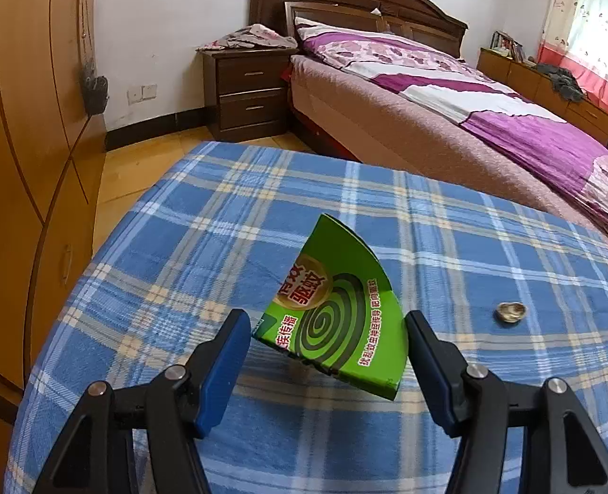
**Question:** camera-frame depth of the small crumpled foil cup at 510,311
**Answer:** 0.163 m.

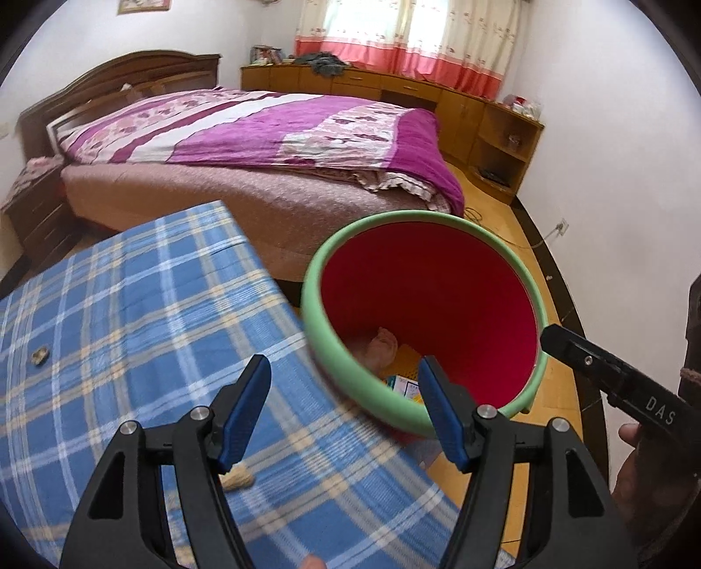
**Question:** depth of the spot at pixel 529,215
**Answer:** 1.622 m.

